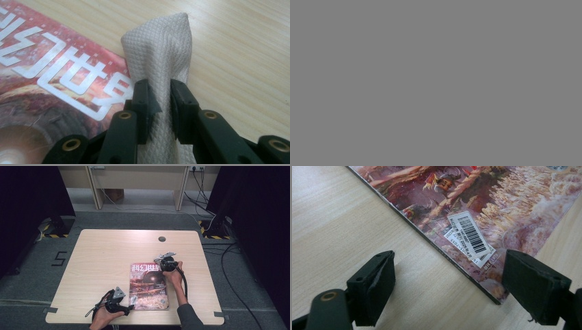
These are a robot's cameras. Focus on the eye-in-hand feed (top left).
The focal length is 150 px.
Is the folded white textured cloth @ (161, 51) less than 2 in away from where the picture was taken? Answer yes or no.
No.
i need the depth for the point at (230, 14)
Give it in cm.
About 18 cm.
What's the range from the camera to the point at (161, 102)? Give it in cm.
About 8 cm.
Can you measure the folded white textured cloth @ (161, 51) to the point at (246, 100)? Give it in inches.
About 4 in.
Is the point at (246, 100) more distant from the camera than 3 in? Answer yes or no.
Yes.
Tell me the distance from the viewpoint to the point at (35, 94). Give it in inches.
About 4 in.
